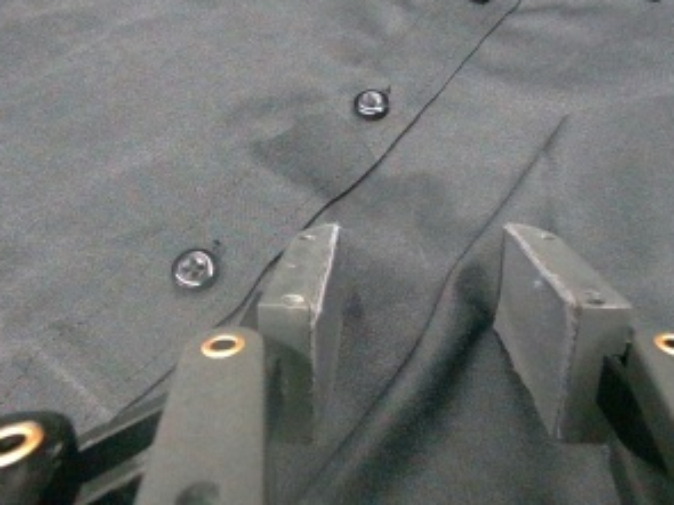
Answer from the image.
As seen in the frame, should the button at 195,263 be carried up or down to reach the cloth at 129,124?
Up.
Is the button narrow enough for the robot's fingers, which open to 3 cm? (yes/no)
Yes.
